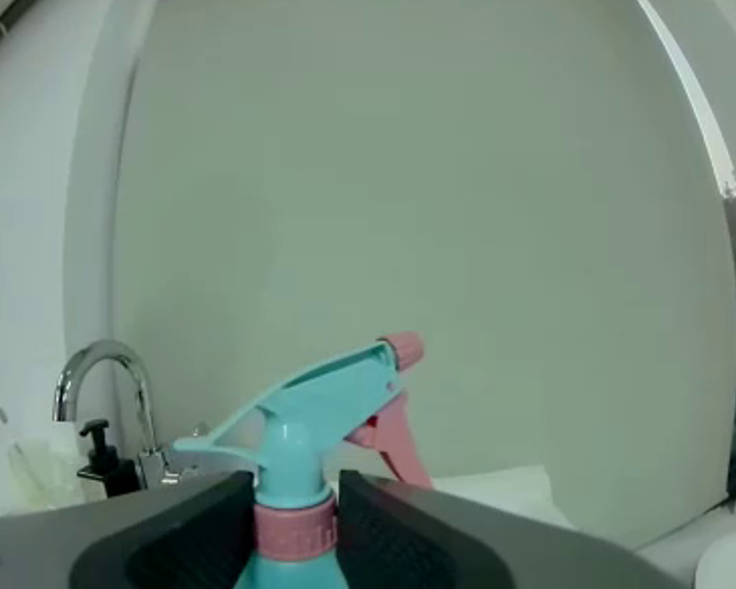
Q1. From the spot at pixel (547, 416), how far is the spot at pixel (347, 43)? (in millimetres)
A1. Roughly 824 millimetres in a straight line.

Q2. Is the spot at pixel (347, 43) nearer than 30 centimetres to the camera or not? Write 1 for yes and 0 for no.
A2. 0

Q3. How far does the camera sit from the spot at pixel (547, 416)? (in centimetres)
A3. Looks like 47.8 centimetres.

